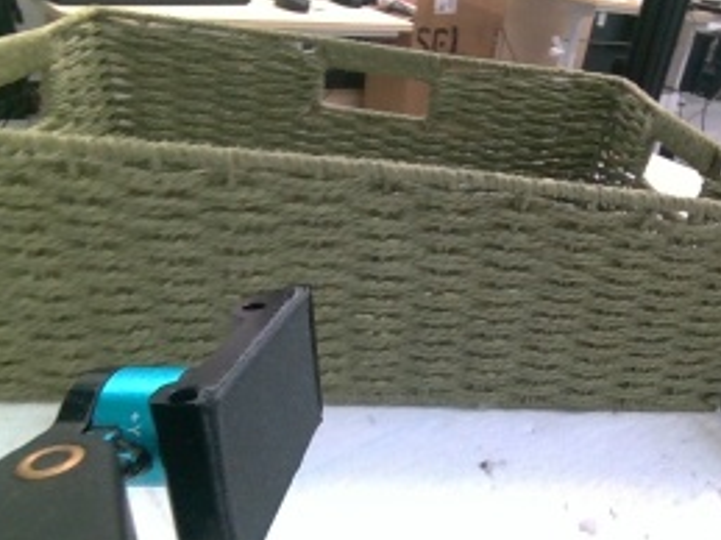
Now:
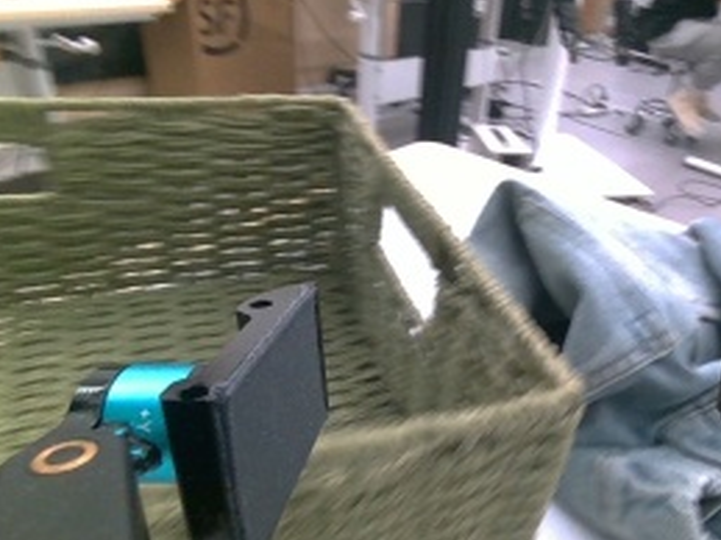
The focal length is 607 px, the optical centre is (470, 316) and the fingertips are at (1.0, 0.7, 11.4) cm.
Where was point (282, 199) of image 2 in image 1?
[563, 147]
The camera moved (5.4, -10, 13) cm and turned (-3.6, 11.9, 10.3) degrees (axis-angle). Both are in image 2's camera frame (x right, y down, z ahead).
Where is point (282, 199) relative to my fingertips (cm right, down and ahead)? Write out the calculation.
Same point in image 1: (563, 147)
Lens distortion: small
Corrected for the turn = (563, 147) rotated by (3.6, -11.9, -10.3) degrees = (402, 103)
Parallax in x = 402 - 282 = 120 px
Pixels from centre = 402 - 470 = -68 px
Depth = (focal length * move right - pixels from centre * move ahead) / parallax = (607 * 5.4 - (-68) * 13) / 120 = (3277.8 - (-884)) / 120 = 4161.8 / 120 = 34.7 cm
Right of the camera = (x - centre x) * depth / focal length = (282 - 470) * 34.7 / 607 = -10.7 cm
Down from the camera = (y - centre y) * depth / focal length = (199 - 316) * 34.7 / 607 = -6.7 cm
Offset = (right, down, depth) - fingertips = (-10.7, -6.7, 34.7) - (1.0, 0.7, 11.4) = (-11.7, -7.4, 23.3) cm
Would the fingertips close on that exact spot? no
